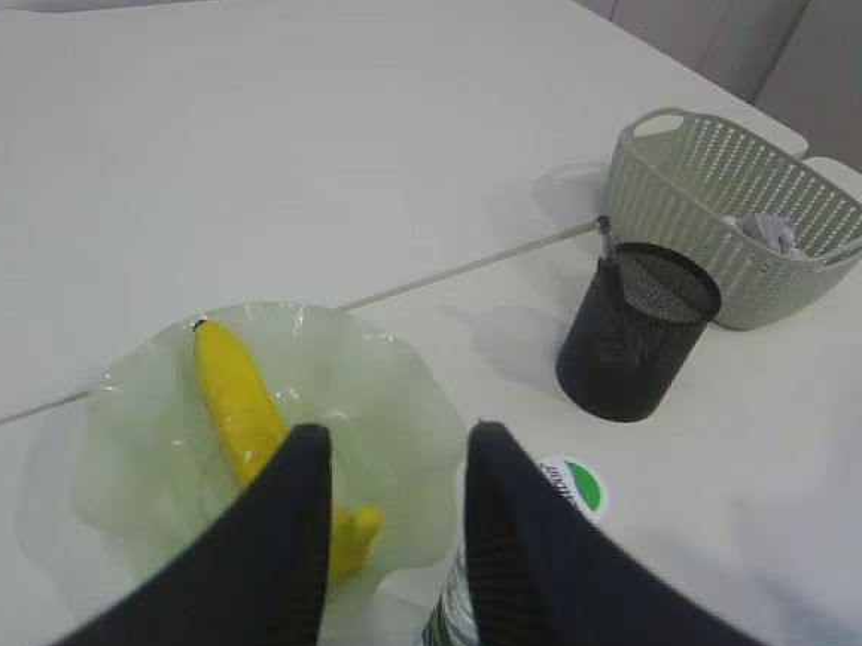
Prompt: whats the distance gripper tips -> the banana located at (252,430)
Response: Distance is 32.9 cm.

